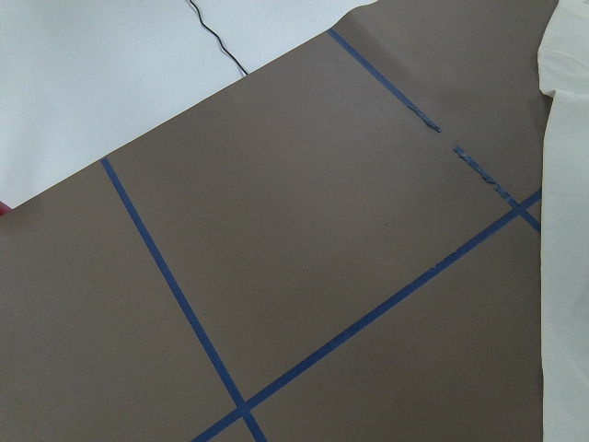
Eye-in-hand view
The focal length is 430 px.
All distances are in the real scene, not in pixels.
- If I drew a straight line from pixel 203,110 to pixel 294,244, how long would it be? No need to be exact.
- 256 millimetres
- If I drew a straight line from pixel 567,197 to pixel 241,314, how long would it be? No need to be exact.
- 420 millimetres
- If I drew a straight line from pixel 355,133 to pixel 508,249, how long would it be? No need to be exact.
- 244 millimetres
- camera to pixel 241,314 distance pls
No need to be exact.
- 500 millimetres
- For this image, is pixel 203,110 less than 1000 millimetres away from the camera? (yes/no)
- yes
- If you measured from the camera, how much farther would pixel 355,133 be than pixel 508,249? No need to be exact.
- 89 millimetres
- Say the depth of pixel 294,244. No need to be exact.
- 532 millimetres
